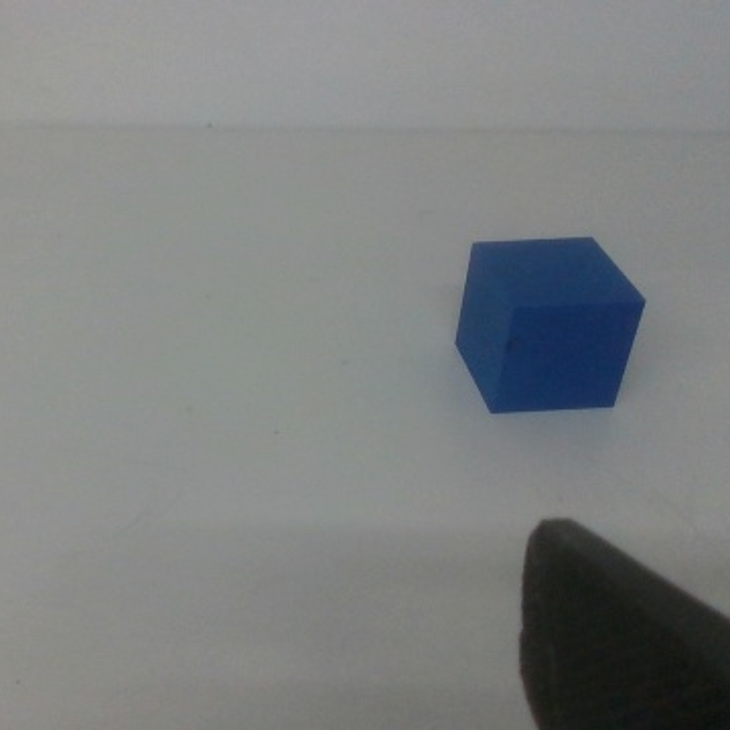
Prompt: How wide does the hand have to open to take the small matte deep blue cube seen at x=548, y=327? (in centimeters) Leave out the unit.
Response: 7.2

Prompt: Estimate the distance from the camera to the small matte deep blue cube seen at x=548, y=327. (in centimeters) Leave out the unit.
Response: 34.2

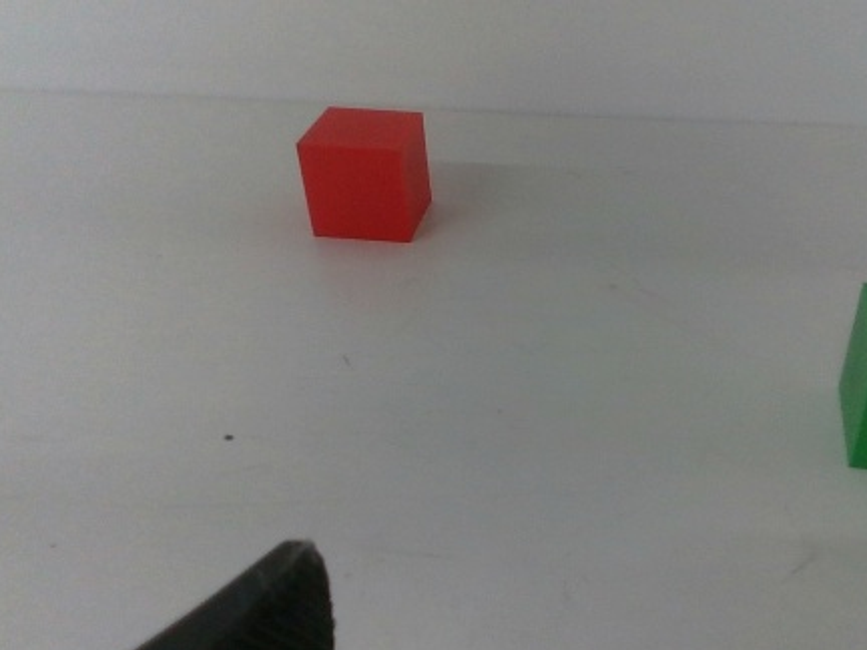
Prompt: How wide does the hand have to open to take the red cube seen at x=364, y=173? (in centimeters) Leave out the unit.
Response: 6.7

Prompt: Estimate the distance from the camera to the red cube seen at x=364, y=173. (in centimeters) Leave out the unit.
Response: 45.6

